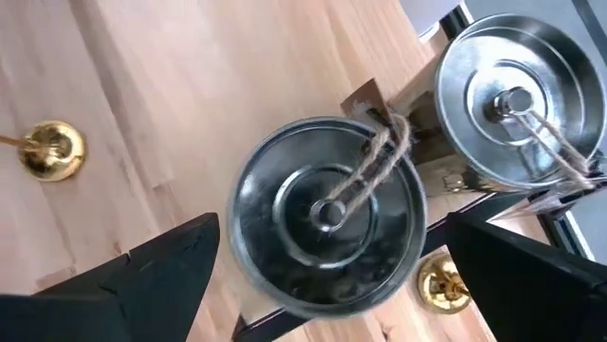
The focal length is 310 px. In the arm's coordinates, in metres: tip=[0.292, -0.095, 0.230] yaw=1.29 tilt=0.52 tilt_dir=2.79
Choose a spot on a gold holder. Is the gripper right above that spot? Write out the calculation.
Gold holder: pixel (51, 150)
Spot straight below the gripper: (310, 220)
Offset right in the image ≈ -0.275 m
Offset up in the image ≈ 0.073 m
Image right, in the arm's axes = (cos(yaw), sin(yaw)) = (cos(1.29), sin(1.29)) = (0.277, 0.961)
Image up, in the arm's axes = (-sin(yaw), cos(yaw)) = (-0.961, 0.277)
Move = offset right × image right + offset up × image up = -0.275 × (0.277, 0.961) + 0.073 × (-0.961, 0.277) = (-0.146, -0.244) m
New position = tip + move = (0.292, -0.095) + (-0.146, -0.244) = (0.146, -0.339) m
Length of the move = √((-0.146)² + (-0.244)²) = 0.284 m
Lined up (within 0.02 m)? 0.284 ≥ 0.02, so no
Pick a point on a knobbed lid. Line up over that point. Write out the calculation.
Knobbed lid: pixel (515, 69)
Spot straight below the gripper: (310, 220)
Offset right in the image ≈ 0.080 m
Offset up in the image ≈ 0.066 m
Image right, in the arm's axes = (cos(yaw), sin(yaw)) = (cos(1.29), sin(1.29)) = (0.277, 0.961)
Image up, in the arm's axes = (-sin(yaw), cos(yaw)) = (-0.961, 0.277)
Move = offset right × image right + offset up × image up = 0.080 × (0.277, 0.961) + 0.066 × (-0.961, 0.277) = (-0.041, 0.095) m
New position = tip + move = (0.292, -0.095) + (-0.041, 0.095) = (0.251, 0.000) m
Length of the move = √((-0.041)² + 0.095²) = 0.103 m
Lined up before the move (within 0.02 m)? 0.103 ≥ 0.02, so no
